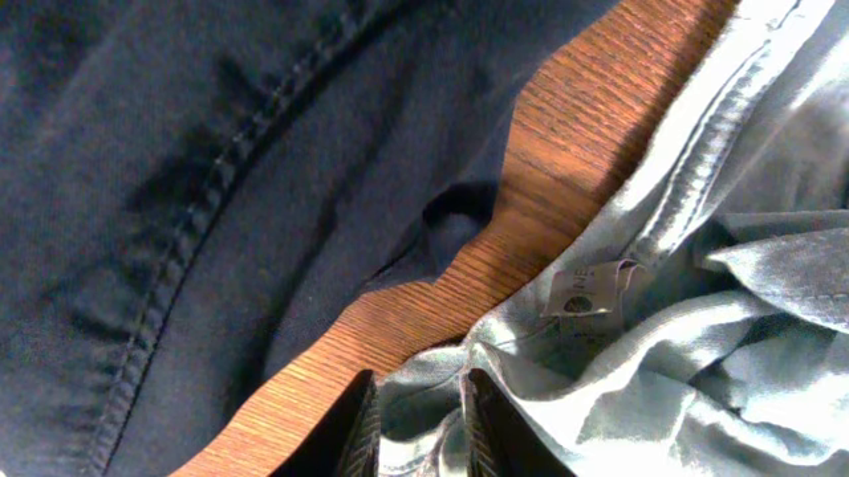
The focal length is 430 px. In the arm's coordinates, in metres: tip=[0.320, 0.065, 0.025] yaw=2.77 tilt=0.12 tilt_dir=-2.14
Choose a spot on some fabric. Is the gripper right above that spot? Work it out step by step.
Fabric: at (709, 396)
Spot straight below the gripper: (419, 312)
Offset right in the image ≈ 0.081 m
Offset up in the image ≈ -0.018 m
Image right, in the arm's axes = (cos(yaw), sin(yaw)) = (cos(2.77), sin(2.77)) = (-0.932, 0.363)
Image up, in the arm's axes = (-sin(yaw), cos(yaw)) = (-0.363, -0.932)
Move = offset right * image right + offset up * image up = 0.081 * (-0.932, 0.363) + (-0.018) * (-0.363, -0.932) = (-0.069, 0.046) m
Goal = tip + move = (0.320, 0.065) + (-0.069, 0.046) = (0.251, 0.111) m
Distance to move = sqrt((-0.069)^2 + 0.046^2) = 0.083 m
Lined up (within 0.02 m)? 0.083 >= 0.02, so no
